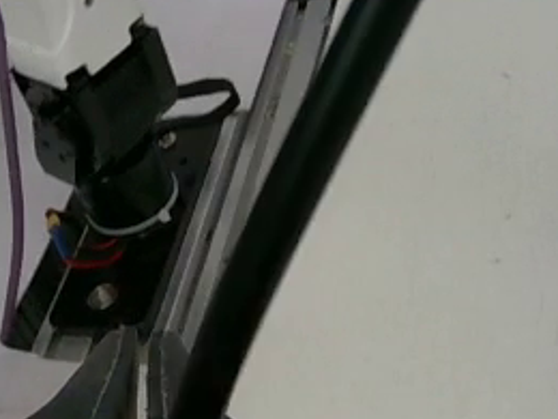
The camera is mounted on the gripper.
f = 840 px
Distance from point (33, 76) to the metal rail at pixel (232, 190)? Tell me briefly. Just about 0.181 metres.
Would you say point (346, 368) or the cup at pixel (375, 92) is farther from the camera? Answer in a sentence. I'd need a view that shows the cup, and this one doesn't.
